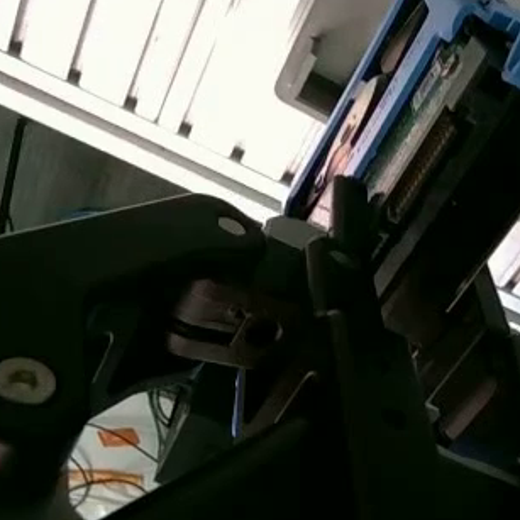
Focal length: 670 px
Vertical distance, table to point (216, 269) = 373 mm.
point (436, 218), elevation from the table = 352 mm.
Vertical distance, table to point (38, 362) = 407 mm.
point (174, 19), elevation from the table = 0 mm.
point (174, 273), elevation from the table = 379 mm.
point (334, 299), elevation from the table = 375 mm.
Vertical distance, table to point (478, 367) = 363 mm.
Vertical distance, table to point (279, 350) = 373 mm.
